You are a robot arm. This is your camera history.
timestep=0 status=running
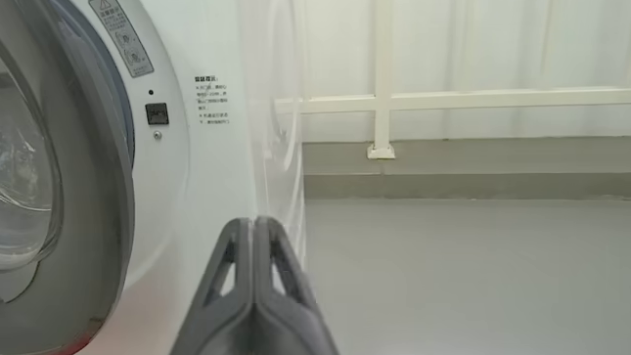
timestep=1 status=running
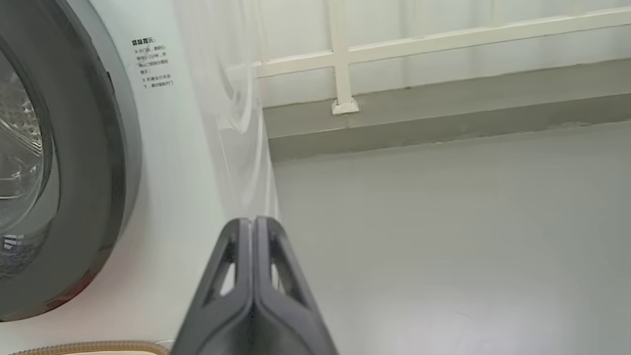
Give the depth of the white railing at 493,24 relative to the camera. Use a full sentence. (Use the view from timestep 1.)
Measured from the camera, the white railing at 493,24 is 1.26 m away.
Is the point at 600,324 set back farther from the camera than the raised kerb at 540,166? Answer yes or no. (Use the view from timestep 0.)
No
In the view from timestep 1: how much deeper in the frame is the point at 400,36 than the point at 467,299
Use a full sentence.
The front-to-back separation from the point at 467,299 back to the point at 400,36 is 0.52 m.
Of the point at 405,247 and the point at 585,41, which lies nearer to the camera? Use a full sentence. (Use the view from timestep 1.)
Out of the point at 405,247 and the point at 585,41, closest to the camera is the point at 405,247.
